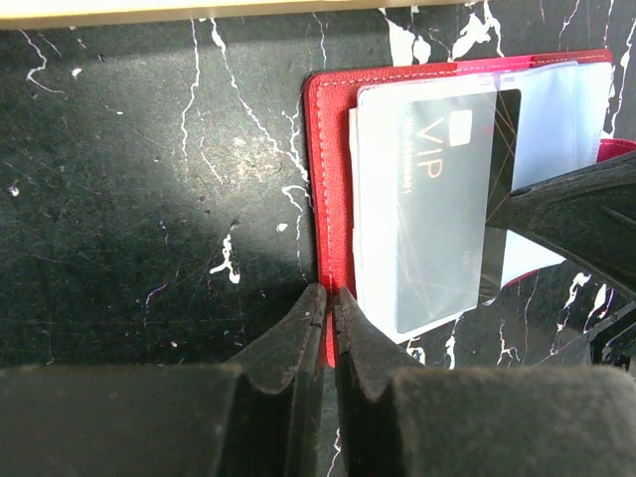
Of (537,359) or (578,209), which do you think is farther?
(537,359)

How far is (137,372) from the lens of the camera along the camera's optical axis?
3.4 cm

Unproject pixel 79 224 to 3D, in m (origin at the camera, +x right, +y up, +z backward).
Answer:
(-0.057, 0.003, -0.105)

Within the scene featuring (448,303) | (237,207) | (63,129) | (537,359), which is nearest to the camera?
(63,129)

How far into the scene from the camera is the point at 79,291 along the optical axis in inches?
4.33

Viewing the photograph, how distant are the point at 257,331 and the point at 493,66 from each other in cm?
12.6

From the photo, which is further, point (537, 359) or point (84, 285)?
point (537, 359)

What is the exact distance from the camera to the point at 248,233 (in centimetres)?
12.9

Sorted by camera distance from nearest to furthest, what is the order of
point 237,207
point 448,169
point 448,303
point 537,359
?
1. point 237,207
2. point 448,169
3. point 448,303
4. point 537,359

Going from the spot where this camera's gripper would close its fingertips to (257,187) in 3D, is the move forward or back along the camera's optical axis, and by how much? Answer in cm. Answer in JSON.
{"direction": "back", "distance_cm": 2.4}

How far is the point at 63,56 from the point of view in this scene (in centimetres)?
9.3

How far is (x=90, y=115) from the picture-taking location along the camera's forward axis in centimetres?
9.9

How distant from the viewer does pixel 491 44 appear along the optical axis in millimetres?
155

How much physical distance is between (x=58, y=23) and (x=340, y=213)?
8.6 centimetres

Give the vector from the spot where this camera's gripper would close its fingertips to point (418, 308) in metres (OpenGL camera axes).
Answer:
(0.036, -0.008, -0.015)

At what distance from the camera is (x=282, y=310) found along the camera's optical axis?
14.5 cm

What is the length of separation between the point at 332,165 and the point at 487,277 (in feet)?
0.30

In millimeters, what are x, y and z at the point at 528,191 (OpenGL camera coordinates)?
(81, 18, -162)

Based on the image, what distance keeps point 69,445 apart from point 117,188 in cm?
8.7

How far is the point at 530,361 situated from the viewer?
0.26 metres

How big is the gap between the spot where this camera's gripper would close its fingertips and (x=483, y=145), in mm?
77

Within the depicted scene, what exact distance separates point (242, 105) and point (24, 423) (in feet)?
0.32

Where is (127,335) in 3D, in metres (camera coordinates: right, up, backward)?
(-0.053, -0.027, -0.120)

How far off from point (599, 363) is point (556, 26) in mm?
253

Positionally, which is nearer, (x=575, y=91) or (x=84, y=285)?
(x=84, y=285)

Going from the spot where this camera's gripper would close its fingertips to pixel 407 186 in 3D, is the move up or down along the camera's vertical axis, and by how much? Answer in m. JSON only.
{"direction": "up", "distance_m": 0.036}

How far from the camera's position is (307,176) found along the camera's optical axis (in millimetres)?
133
